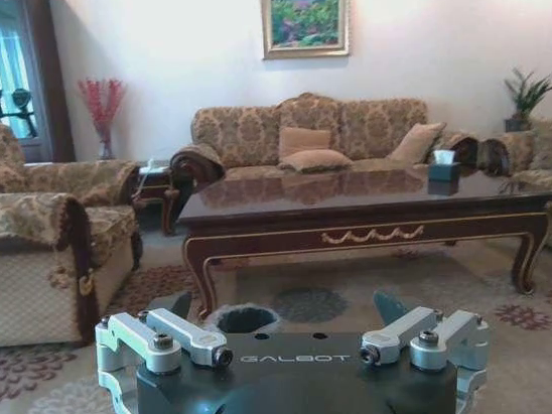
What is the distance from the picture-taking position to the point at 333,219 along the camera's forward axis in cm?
176.3

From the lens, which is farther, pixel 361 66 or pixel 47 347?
pixel 361 66

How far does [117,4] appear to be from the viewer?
3.438 m

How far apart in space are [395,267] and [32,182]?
2.169m

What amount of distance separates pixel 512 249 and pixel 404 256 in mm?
674

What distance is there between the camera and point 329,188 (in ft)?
6.963

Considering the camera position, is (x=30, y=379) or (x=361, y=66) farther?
(x=361, y=66)

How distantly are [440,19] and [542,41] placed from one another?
102.8 centimetres

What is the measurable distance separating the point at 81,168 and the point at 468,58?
3.549m

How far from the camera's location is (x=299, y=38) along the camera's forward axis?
3641 mm

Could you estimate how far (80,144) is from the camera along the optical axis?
366.9cm

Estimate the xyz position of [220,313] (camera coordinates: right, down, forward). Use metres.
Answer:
(-0.190, 0.362, 1.336)

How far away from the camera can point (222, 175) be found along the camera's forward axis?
9.912ft

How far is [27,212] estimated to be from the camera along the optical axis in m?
1.358

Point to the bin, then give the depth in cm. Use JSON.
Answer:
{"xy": [245, 317], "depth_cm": 140.9}

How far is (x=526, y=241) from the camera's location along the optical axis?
1908 mm

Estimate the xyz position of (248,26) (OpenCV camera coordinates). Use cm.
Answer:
(-25.2, -163.5, 357.6)

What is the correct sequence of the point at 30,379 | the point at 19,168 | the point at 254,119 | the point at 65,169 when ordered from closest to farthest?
the point at 30,379 < the point at 19,168 < the point at 65,169 < the point at 254,119
